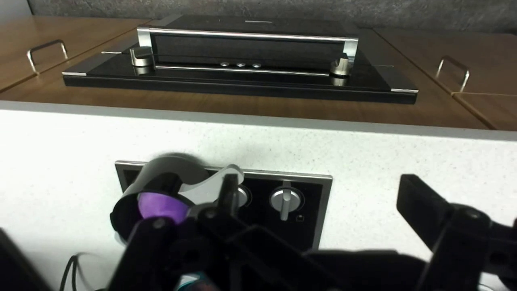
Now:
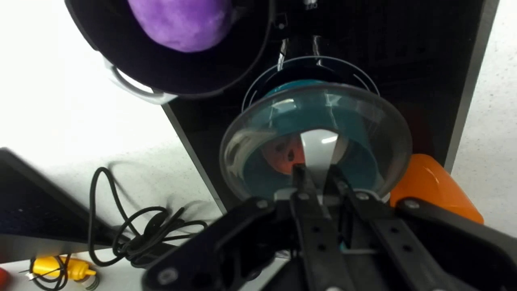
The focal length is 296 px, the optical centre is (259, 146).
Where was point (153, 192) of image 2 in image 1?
[104, 276]
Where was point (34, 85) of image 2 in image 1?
[50, 201]
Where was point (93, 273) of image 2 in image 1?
out of view
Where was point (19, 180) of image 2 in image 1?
out of view
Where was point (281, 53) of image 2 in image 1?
hidden
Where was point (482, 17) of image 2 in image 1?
[315, 233]
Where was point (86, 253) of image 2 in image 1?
out of view
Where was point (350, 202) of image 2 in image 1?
on the gripper
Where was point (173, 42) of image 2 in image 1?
hidden
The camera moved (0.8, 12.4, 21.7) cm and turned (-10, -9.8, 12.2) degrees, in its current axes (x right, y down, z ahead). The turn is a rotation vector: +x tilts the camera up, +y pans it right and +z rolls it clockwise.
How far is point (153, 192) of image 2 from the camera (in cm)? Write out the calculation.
Match in image 1: (104, 276)
Lens distortion: small
Without the rotation = (104, 276) rotated by (10, 9.8, -12.2) degrees = (192, 233)
Shift in y = 233 − 192 = 41 px
Pixels from centre = 233 − 146 = 87 px
Depth = (focal length × move down − pixels from centre × move ahead) / shift = (296 × 12.4 − 87 × 21.7) / 41 = (3670.4 − 1887.9) / 41 = 1782.5 / 41 = 43.5 cm
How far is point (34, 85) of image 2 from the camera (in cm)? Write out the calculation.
Match in image 1: (50, 201)
Lens distortion: small
Without the rotation = (50, 201) rotated by (10, 9.8, -12.2) degrees = (131, 179)
Shift in x = 131 − 34 = 97 px
Pixels from centre = 131 − 259 = -128 px
Depth = (focal length × move right − pixels from centre × move ahead) / shift = (296 × 0.8 − (-128) × 21.7) / 97 = (236.8 − (-2777.6)) / 97 = 3014.4 / 97 = 31.1 cm
